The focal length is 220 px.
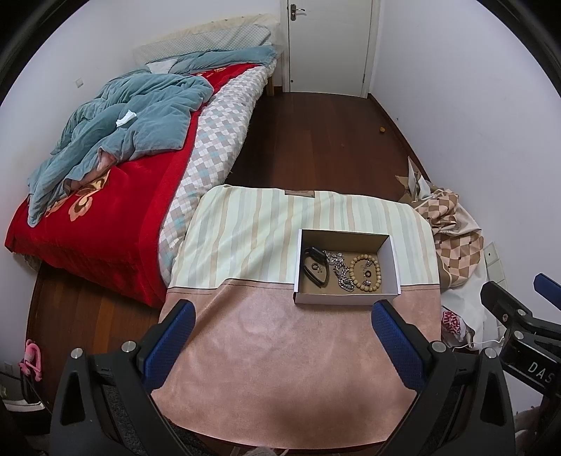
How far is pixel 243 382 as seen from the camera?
1.010ft

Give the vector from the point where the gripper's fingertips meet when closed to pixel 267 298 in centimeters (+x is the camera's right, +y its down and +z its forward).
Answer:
(-2.8, 7.9, 26.0)

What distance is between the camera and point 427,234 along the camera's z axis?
44.1cm

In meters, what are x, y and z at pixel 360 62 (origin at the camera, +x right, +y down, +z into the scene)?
(0.794, -1.779, 1.542)

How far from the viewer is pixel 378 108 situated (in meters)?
1.70

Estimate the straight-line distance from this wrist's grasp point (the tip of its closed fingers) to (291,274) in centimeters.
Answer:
28.8

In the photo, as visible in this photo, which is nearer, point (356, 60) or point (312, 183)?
point (312, 183)

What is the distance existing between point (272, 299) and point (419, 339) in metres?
0.34

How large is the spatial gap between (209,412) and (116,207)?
1.741 feet

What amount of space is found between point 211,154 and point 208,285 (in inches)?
16.39

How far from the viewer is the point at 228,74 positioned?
1.03 m

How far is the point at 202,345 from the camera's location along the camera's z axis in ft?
1.12

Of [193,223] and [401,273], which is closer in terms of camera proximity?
[401,273]

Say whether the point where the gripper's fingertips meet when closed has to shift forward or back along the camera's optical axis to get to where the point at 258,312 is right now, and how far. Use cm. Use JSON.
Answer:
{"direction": "forward", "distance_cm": 24.6}

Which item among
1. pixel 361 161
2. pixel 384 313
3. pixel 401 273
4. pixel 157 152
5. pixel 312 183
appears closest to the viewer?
pixel 384 313

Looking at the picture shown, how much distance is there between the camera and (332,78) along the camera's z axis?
5.768ft

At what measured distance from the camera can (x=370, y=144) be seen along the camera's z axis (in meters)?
1.40

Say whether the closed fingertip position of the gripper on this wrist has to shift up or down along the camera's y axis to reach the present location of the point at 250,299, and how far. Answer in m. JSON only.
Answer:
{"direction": "down", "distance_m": 0.081}

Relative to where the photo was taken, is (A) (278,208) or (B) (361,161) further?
(B) (361,161)

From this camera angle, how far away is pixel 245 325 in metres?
0.36

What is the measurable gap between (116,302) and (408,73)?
234.9 centimetres

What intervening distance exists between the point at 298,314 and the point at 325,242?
0.484ft

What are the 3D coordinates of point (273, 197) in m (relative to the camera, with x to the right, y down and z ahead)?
(-0.022, -0.097, 0.515)

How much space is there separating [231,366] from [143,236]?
329 mm

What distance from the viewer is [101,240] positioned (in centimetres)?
41.2

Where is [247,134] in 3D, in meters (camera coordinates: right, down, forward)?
(-0.258, -0.770, 1.461)

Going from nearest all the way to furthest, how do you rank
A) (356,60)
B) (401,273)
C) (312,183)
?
(401,273)
(312,183)
(356,60)
